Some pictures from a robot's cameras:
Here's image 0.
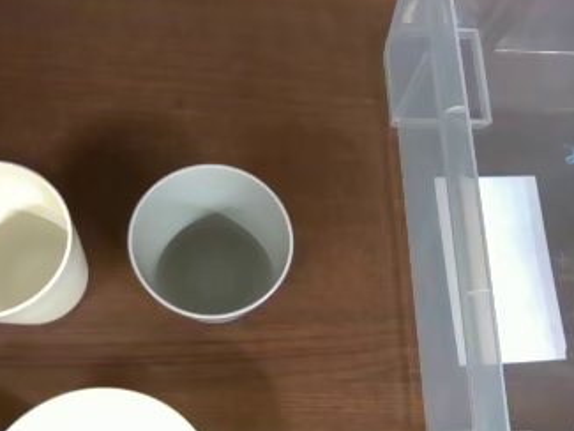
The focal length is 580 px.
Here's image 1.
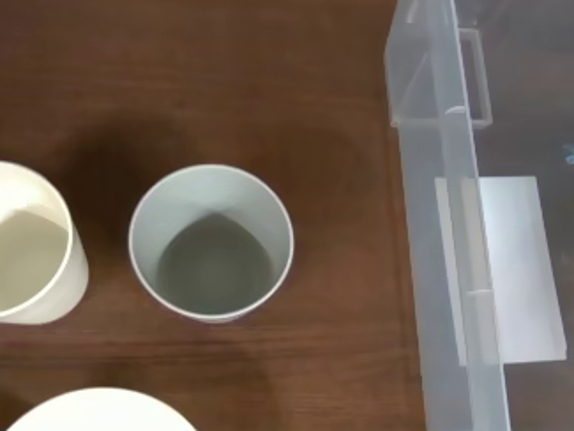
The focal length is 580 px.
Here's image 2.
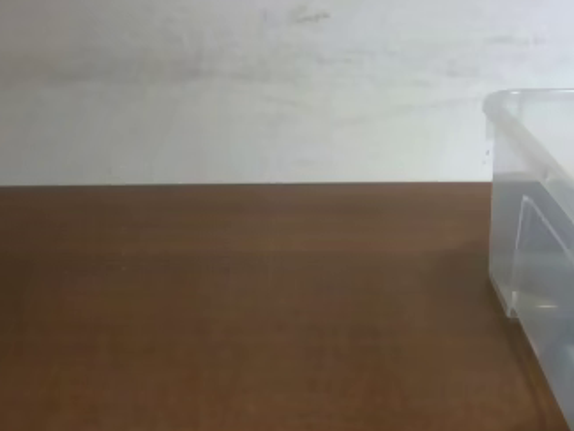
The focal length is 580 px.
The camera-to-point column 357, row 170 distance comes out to 63 cm.
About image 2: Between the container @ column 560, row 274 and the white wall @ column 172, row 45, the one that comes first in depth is the container.
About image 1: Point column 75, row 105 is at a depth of 39 cm.
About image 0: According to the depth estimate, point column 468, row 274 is 23 cm from the camera.
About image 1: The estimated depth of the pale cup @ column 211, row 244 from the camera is 36 cm.
